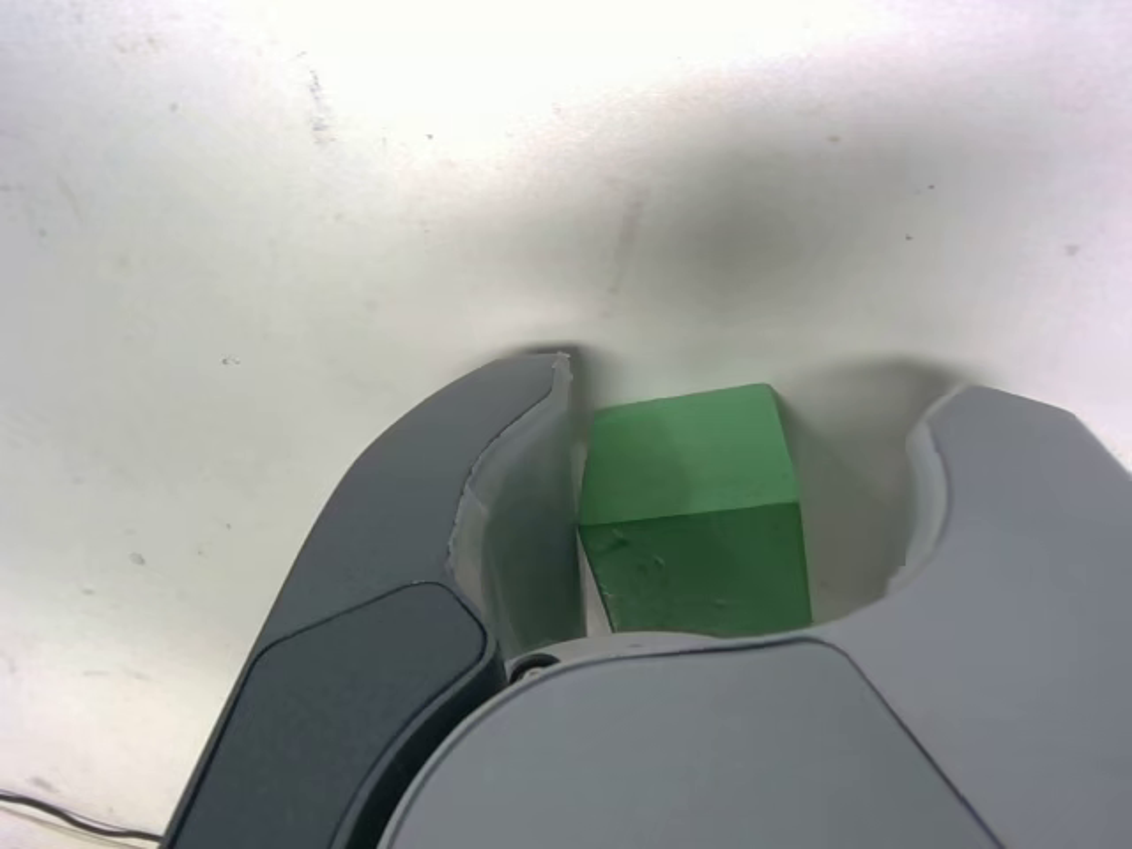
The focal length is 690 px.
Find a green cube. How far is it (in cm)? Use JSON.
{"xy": [690, 522], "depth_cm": 11.6}
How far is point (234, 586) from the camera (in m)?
0.202
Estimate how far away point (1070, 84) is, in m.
0.109
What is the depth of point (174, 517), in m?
0.188
